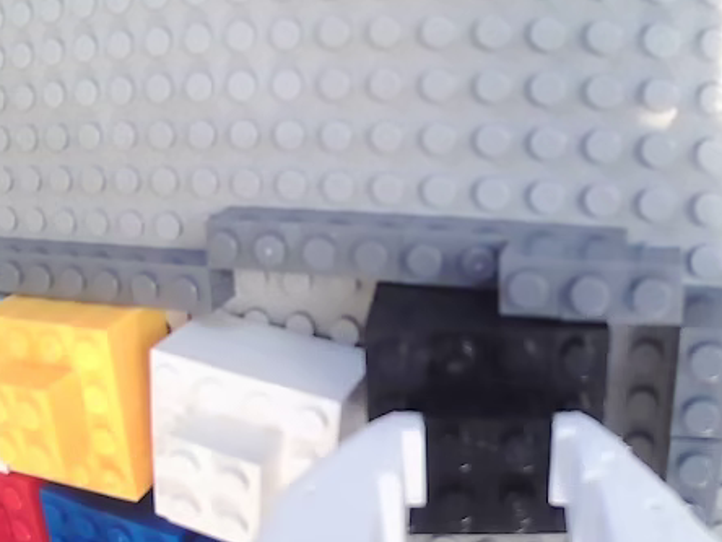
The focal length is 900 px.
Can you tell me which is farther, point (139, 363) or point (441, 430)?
point (139, 363)

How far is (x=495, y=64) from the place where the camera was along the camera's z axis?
131 mm

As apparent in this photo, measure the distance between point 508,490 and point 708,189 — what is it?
5.4 centimetres

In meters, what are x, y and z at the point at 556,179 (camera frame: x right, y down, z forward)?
(0.030, -0.014, 0.133)

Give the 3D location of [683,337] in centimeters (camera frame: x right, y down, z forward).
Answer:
(4.3, 0.9, 11.3)

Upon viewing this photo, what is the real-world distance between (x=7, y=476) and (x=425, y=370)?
0.10 metres

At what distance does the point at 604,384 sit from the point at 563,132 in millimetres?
38

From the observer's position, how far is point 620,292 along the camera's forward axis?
115mm

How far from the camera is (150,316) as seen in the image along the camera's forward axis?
15.6cm

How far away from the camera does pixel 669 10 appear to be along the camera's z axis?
0.12 m

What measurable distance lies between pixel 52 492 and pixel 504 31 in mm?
121

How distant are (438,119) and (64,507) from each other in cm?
10.3

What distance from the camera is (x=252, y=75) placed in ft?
0.47

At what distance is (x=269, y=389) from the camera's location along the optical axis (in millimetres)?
136

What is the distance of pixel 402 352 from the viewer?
4.75 inches

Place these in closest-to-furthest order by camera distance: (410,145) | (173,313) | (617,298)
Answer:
(617,298) < (410,145) < (173,313)

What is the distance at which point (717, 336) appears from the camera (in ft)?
0.36

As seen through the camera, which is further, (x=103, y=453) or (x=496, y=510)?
(x=103, y=453)

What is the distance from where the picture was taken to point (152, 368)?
5.61 inches

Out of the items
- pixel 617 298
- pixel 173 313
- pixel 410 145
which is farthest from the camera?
pixel 173 313

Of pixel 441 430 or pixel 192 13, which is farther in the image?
pixel 192 13

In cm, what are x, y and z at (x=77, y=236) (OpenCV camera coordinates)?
(-5.7, -0.7, 16.7)
